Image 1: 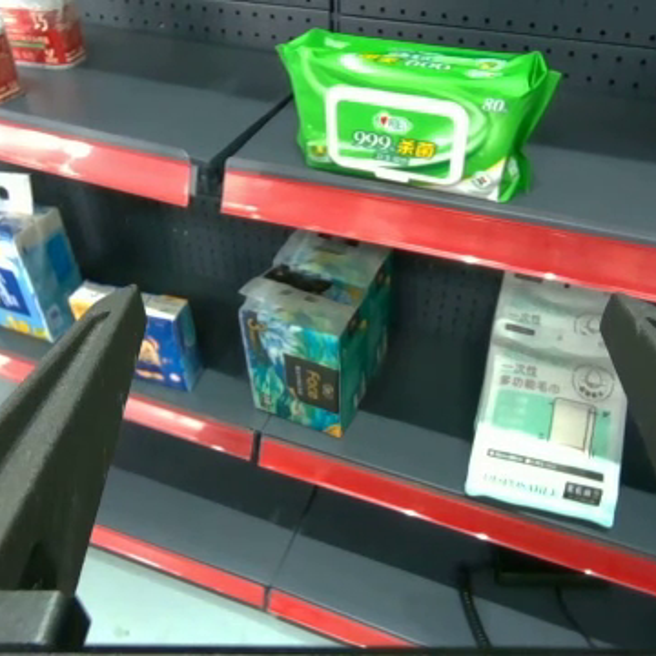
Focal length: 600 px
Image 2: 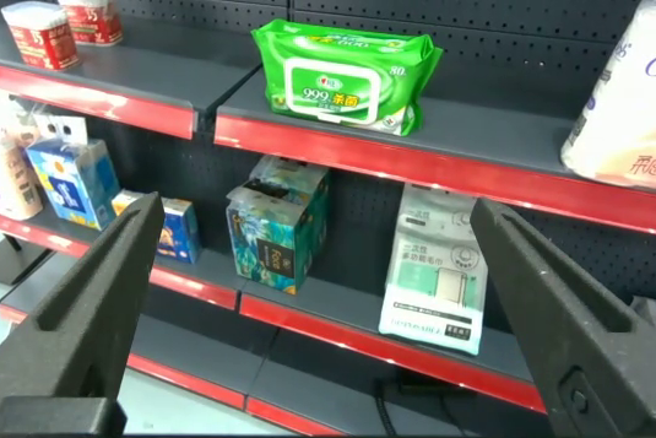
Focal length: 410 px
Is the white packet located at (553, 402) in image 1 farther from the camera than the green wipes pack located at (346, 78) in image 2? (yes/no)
Yes.
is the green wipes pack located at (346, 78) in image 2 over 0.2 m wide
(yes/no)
No.
